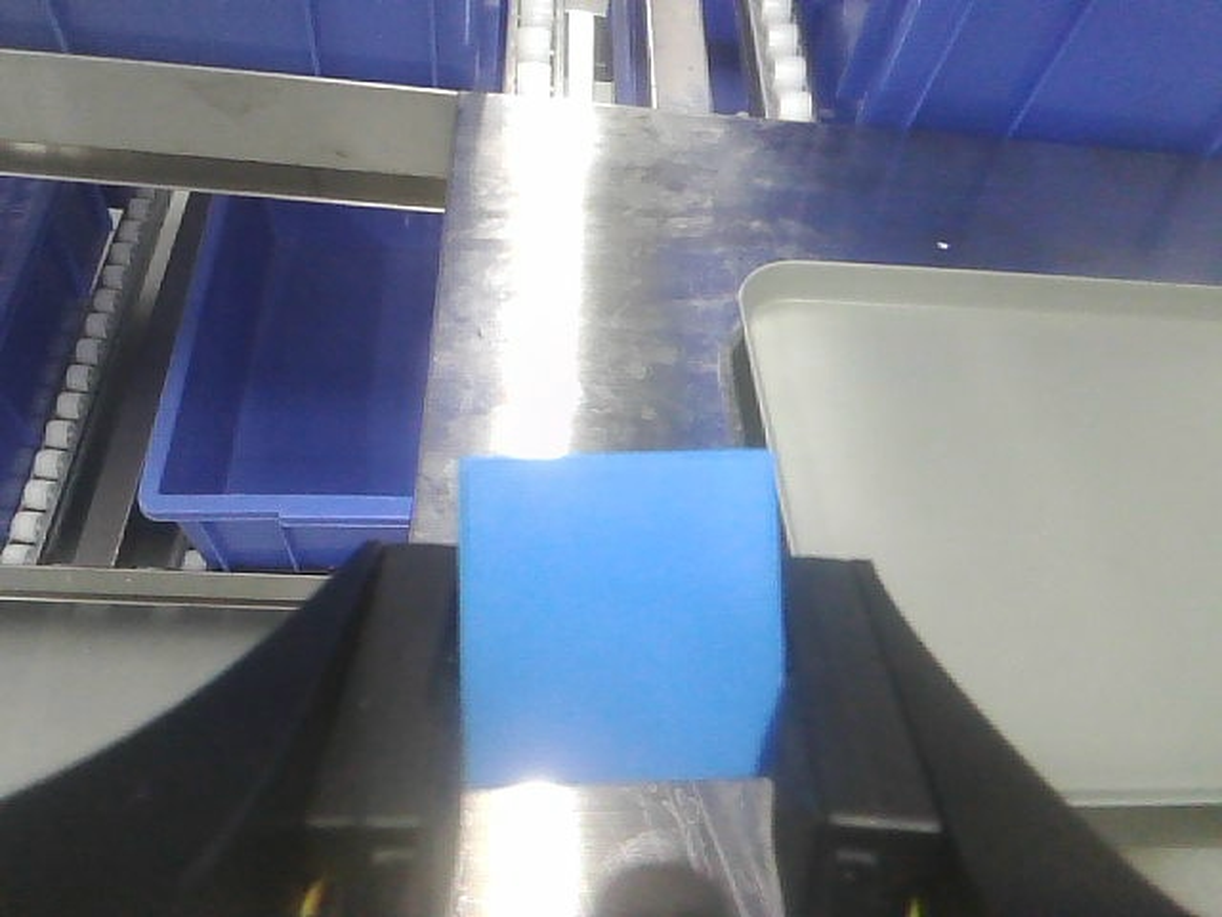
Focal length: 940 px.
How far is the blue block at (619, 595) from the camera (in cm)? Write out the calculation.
Real span: about 3.6 cm
Edges: (616, 455), (625, 780)
Apparent span = sqrt((625 - 616)^2 + (780 - 455)^2) = 325 px
Distance from the camera = focal length * real span / apparent span = 940 * 3.6 / 325 = 10.4 cm
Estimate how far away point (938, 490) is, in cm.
37.3
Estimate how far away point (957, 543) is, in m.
0.356
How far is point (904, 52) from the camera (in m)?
0.517
